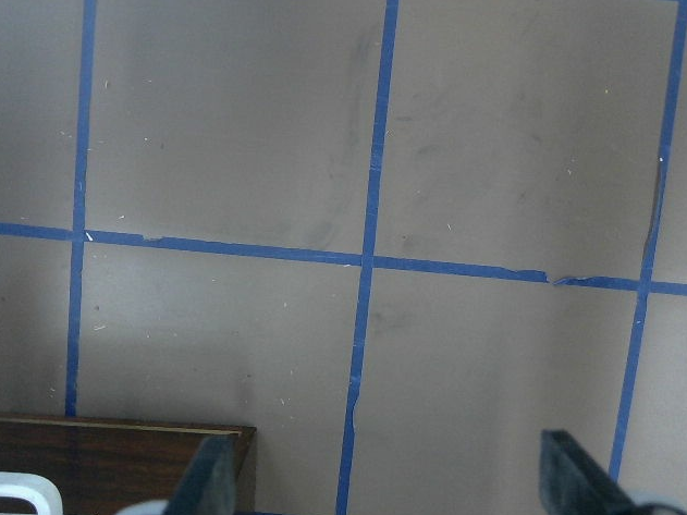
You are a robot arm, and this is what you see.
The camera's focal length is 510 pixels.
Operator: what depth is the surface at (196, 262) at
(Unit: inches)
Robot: 16.8
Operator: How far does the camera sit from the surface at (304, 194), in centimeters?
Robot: 42.1
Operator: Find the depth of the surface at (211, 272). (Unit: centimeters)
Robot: 42.7
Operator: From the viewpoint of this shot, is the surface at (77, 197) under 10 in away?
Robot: No.
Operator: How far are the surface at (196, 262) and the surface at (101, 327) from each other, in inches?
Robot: 3.9
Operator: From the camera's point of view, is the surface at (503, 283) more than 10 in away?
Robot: Yes.
